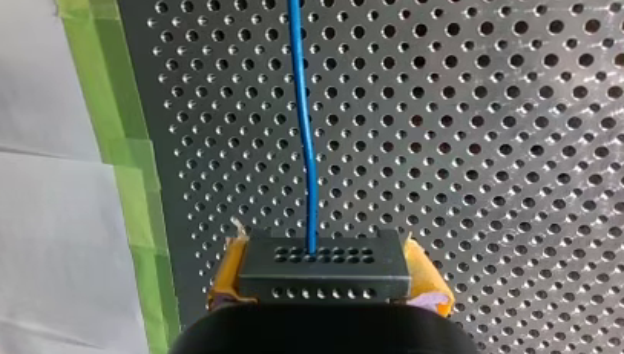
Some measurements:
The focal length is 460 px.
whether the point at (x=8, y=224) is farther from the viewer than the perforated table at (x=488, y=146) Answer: Yes.
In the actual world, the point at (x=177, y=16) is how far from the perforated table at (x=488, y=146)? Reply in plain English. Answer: Straight line: 23.7 cm.
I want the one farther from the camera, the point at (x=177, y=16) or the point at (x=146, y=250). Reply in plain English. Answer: It's the point at (x=146, y=250).
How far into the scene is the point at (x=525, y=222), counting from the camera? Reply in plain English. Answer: It's roughly 33.9 cm from the lens.
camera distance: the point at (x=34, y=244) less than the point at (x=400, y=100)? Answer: No.
